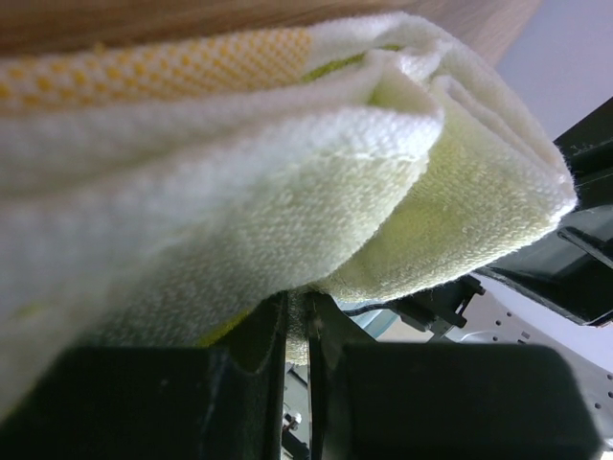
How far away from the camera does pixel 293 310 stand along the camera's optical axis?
11.8 centimetres

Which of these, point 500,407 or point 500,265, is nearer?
point 500,407

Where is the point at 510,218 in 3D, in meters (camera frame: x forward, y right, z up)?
(0.092, 0.050, 0.003)

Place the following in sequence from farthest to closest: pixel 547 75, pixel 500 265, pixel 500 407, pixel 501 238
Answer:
pixel 547 75, pixel 500 265, pixel 501 238, pixel 500 407

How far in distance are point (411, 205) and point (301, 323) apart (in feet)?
0.161

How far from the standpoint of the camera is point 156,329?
0.074m

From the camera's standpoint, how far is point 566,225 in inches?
4.36

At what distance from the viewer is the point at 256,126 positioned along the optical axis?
0.063 meters

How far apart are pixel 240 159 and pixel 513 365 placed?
0.153ft

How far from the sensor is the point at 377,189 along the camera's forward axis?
3.28 inches

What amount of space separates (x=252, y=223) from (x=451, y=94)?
0.062m

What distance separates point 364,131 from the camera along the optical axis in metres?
0.071

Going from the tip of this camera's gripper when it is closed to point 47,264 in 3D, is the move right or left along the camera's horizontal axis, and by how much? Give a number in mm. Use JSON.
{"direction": "left", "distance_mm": 30}

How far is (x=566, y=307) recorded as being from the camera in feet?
0.450

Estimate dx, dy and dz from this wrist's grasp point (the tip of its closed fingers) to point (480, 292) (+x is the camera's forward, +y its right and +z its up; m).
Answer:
(0.293, 0.208, -0.054)

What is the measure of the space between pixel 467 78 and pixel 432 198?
3.4 cm

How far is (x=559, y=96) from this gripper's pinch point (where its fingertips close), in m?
0.567

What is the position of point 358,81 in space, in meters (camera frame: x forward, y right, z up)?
(0.079, 0.011, 0.032)

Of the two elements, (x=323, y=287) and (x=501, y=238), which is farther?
(x=323, y=287)

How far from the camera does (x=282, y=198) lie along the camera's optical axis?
0.072m

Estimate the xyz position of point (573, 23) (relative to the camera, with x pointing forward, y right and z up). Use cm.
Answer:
(47.6, 34.0, 26.7)

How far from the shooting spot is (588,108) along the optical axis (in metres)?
0.516

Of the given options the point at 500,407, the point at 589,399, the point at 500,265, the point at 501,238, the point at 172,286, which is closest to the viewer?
the point at 500,407

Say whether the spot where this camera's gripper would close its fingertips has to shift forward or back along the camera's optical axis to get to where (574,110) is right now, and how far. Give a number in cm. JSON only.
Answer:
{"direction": "forward", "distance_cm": 37.9}

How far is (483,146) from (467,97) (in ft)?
0.053

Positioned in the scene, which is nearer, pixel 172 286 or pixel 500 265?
pixel 172 286

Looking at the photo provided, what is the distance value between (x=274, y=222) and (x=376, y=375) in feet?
0.158
